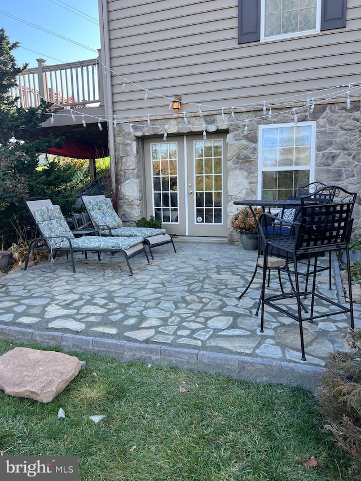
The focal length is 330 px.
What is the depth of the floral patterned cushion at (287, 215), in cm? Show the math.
Edge pixels: (277, 214), (295, 214)
Actual size ≈ 25.8 cm
Apparent size = 295 - 277 = 18 px
Distance from the camera = focal length · actual size / apparent size = 330 · 25.8 / 18 = 473.0 cm
